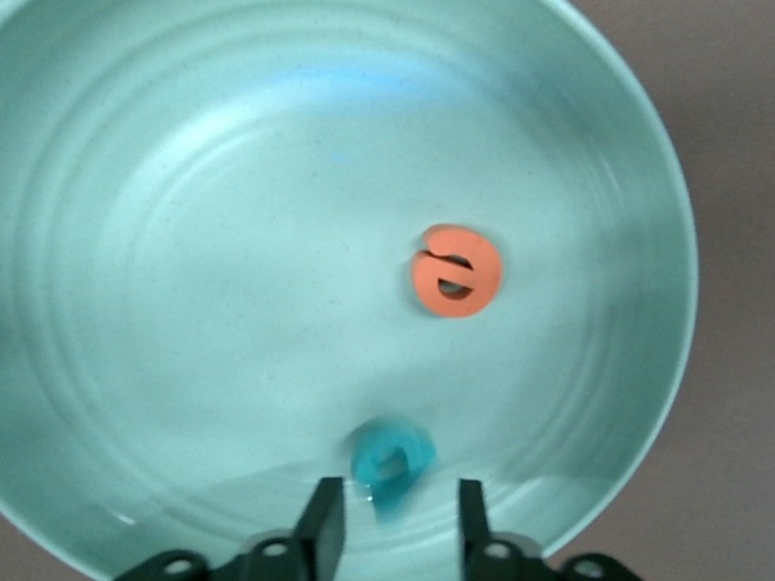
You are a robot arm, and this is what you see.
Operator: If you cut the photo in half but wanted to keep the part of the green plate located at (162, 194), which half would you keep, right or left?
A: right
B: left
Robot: B: left
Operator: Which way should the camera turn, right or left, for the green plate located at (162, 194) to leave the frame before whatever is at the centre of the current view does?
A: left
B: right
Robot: B: right
